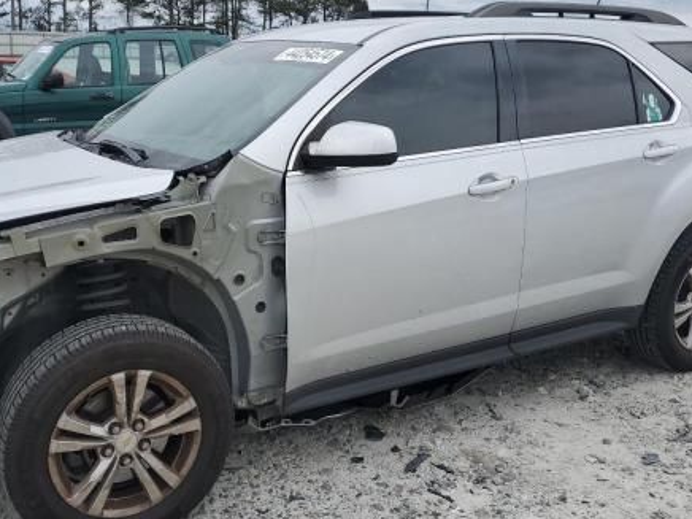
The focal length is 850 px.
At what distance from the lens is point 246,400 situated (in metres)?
3.26

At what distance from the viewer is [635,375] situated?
182 inches

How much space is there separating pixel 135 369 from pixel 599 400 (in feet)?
8.20

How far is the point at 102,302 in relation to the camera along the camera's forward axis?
10.1ft

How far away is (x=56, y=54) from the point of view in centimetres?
985

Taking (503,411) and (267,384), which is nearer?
(267,384)

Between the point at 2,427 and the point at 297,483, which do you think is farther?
the point at 297,483

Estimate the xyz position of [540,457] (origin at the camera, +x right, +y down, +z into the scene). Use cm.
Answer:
(83, 85, 371)

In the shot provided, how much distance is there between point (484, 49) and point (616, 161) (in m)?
0.82

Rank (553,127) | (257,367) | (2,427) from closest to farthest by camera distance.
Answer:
1. (2,427)
2. (257,367)
3. (553,127)

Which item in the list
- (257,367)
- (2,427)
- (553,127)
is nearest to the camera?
(2,427)

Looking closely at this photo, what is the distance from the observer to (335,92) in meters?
3.29

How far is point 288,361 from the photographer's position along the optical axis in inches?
127

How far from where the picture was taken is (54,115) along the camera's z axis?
385 inches

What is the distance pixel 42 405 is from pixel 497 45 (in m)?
2.43

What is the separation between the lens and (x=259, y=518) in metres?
3.19

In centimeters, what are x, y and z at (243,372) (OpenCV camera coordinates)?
(-39, 43, 321)

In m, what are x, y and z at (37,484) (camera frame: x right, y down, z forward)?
(-1.01, 0.74, 2.72)

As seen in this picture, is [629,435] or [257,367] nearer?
[257,367]

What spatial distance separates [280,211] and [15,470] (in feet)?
4.13

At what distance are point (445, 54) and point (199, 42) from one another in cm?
726

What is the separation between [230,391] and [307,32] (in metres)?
1.78

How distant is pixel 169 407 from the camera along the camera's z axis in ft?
9.71
